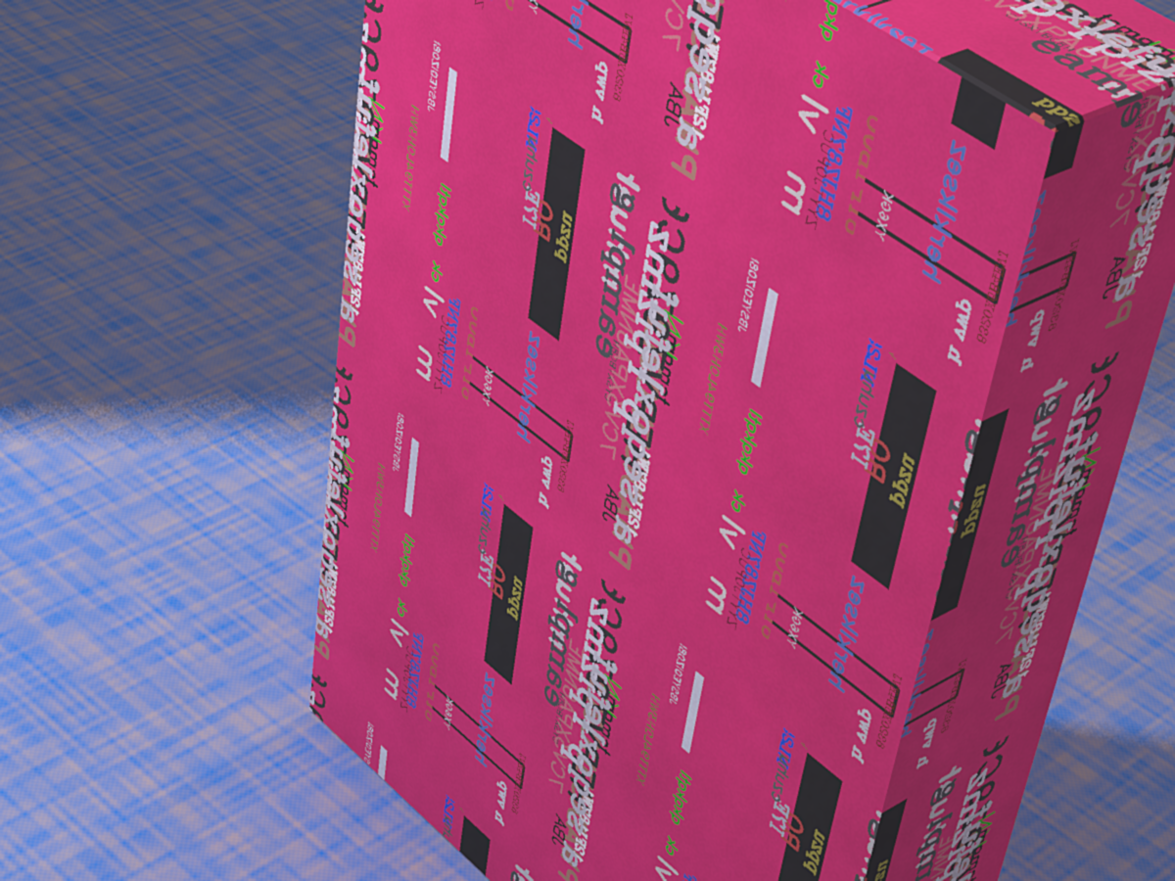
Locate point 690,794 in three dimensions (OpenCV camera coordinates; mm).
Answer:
(24, 82, 621)

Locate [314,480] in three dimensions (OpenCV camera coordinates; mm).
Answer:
(-84, 12, 831)

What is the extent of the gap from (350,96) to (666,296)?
0.48 m

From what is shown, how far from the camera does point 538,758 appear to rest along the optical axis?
26.21 inches

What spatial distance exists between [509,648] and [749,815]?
0.08m

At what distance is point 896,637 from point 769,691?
47 mm

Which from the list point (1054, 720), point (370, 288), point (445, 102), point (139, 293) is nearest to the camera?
point (445, 102)

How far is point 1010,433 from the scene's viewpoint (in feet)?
1.71

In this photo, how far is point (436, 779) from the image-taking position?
2.318 feet

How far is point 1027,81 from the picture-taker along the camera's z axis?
485 mm

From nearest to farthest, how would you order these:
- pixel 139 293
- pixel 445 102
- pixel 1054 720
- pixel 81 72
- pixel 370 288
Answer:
pixel 445 102 < pixel 370 288 < pixel 1054 720 < pixel 139 293 < pixel 81 72

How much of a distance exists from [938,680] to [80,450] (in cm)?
35.9

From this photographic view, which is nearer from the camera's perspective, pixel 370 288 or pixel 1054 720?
pixel 370 288

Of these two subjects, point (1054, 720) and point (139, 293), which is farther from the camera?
point (139, 293)

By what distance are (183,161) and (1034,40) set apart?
0.53m

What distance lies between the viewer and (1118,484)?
881 mm

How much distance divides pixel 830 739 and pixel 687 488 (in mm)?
62

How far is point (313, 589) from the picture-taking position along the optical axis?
789 mm

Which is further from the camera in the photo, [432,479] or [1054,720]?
[1054,720]

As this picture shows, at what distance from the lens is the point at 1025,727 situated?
1.960 feet

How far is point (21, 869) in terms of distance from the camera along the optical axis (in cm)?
68.7

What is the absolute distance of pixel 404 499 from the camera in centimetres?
67.4

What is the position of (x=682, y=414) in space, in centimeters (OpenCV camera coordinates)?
(2.0, -0.6, 57.8)
